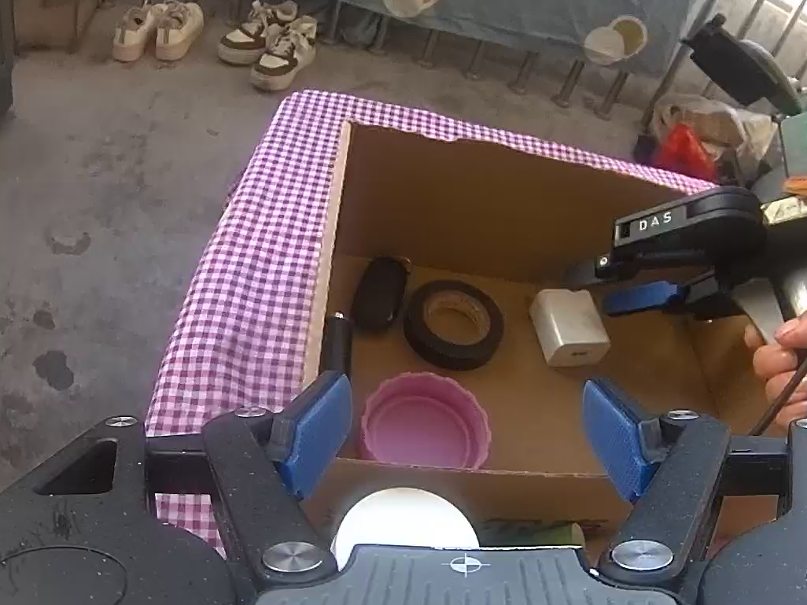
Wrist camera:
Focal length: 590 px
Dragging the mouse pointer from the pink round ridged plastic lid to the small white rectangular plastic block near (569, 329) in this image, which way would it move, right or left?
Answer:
Right
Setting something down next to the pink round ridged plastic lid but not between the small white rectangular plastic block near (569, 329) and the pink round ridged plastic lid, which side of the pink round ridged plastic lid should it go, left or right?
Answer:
Left
